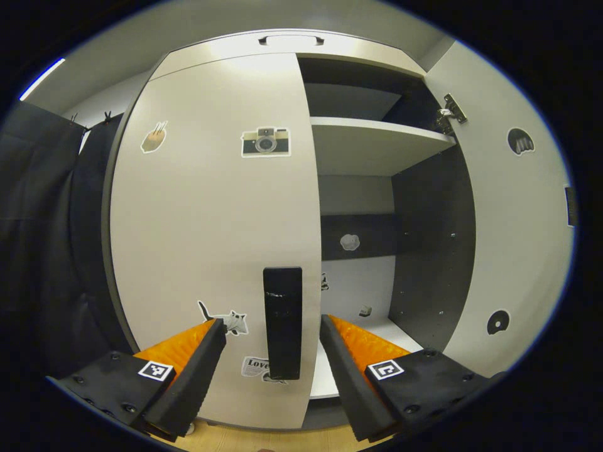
What's the camera's distance to the surface at (240, 156)?
a. 18.4 centimetres
b. 9.8 centimetres
Answer:
a
Report the depth value at the surface at (159, 207).
a. 28.5 centimetres
b. 17.8 centimetres
Answer:
b
Would you say the surface at (275, 121) lies more than 40 centimetres from where the camera is?
a. No
b. Yes
Answer:
a
Let me check the distance from the surface at (280, 152) to the surface at (352, 114).
a. 39.5 centimetres
b. 22.6 centimetres
Answer:
a
Work out how far the surface at (280, 152) is from the camera's viewpoint.
a. 18.6 centimetres
b. 38.5 centimetres
Answer:
a
Give me the depth of the surface at (260, 95).
a. 29.5 centimetres
b. 18.8 centimetres
Answer:
b
Check whether the distance from the camera to the surface at (352, 114) exceeds 20 centimetres.
a. No
b. Yes
Answer:
b
